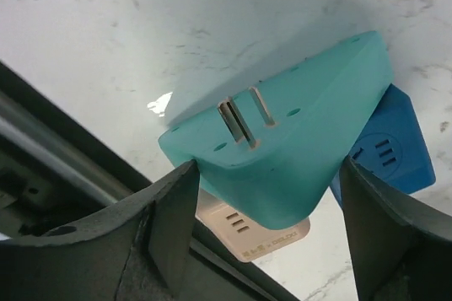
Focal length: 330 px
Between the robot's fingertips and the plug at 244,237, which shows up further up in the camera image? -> the robot's fingertips
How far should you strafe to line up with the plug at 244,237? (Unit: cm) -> 1.6 centimeters left
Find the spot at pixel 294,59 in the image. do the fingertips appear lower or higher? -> lower
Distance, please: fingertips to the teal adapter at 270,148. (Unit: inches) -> 1.4 inches
